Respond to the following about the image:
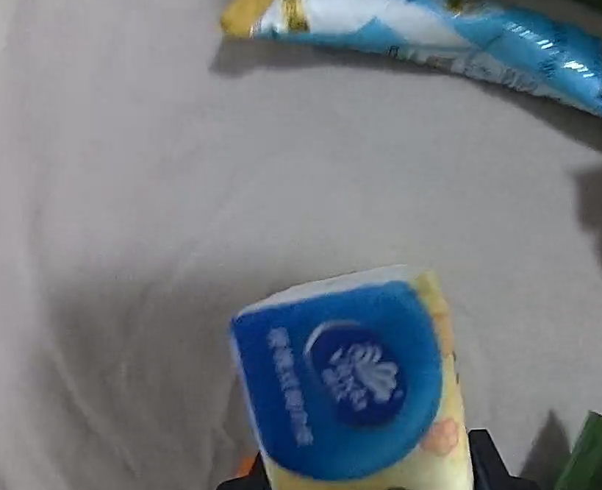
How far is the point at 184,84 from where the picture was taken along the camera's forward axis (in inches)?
7.11

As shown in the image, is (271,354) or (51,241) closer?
(271,354)

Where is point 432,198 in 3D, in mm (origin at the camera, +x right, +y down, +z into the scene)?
(47, -18, 158)

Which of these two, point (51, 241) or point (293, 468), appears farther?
point (51, 241)

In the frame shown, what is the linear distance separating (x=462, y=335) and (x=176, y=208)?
0.121m

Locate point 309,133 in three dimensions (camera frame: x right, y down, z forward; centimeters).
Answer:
(0.2, -4.2, 16.9)

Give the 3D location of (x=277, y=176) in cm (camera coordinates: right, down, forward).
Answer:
(-0.9, -2.6, 17.1)

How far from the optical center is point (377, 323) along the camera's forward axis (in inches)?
3.23

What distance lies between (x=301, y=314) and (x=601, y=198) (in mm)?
128

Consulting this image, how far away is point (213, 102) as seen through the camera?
0.178m

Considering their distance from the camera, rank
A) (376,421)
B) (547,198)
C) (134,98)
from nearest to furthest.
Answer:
1. (376,421)
2. (547,198)
3. (134,98)

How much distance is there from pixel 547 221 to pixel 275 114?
4.33 inches

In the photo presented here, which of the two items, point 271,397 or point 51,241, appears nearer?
point 271,397

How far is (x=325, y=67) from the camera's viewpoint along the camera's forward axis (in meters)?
0.167

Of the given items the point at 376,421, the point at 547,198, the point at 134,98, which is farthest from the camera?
the point at 134,98

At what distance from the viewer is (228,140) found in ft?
0.577

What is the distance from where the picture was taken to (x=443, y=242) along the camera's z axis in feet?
0.513

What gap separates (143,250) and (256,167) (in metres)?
0.057

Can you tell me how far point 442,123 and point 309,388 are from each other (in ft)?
0.378

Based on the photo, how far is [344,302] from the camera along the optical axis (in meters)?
0.083

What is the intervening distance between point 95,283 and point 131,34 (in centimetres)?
11.5

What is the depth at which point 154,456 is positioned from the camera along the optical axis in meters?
0.167

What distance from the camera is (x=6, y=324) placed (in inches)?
7.47
